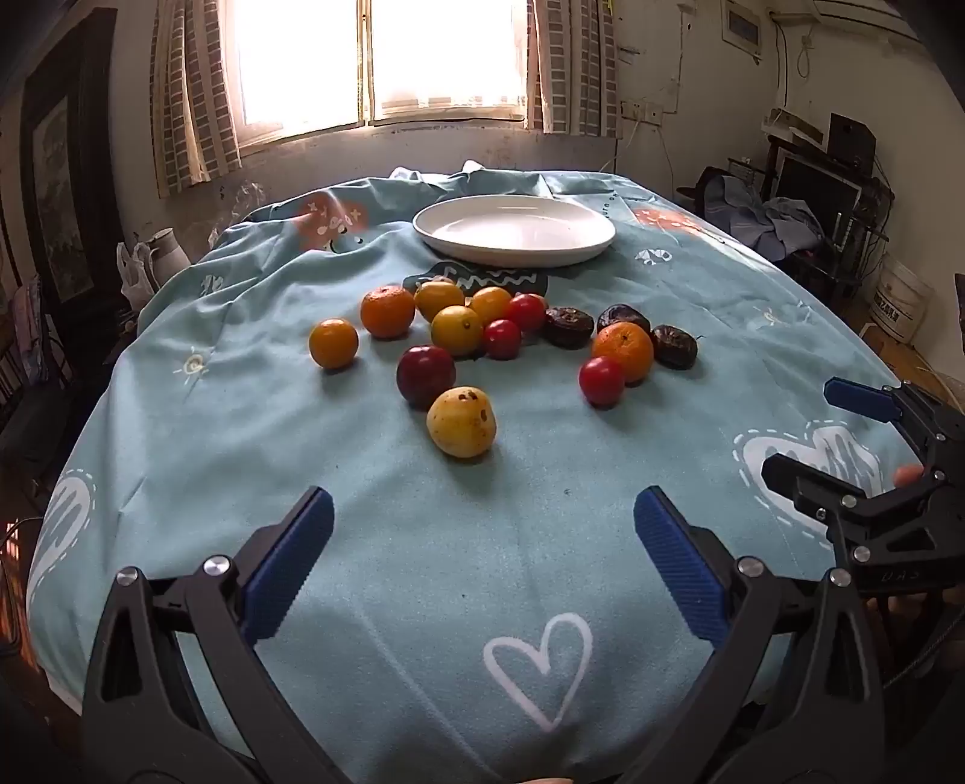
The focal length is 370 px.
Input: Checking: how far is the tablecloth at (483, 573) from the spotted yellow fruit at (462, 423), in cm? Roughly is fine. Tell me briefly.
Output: roughly 8cm
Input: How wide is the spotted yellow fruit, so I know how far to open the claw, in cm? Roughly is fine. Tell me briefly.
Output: Something like 4cm.
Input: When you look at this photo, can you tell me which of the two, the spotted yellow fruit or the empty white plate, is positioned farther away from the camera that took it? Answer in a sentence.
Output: The more distant is the empty white plate.
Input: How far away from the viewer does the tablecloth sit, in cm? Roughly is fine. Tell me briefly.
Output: Depth: 15cm.
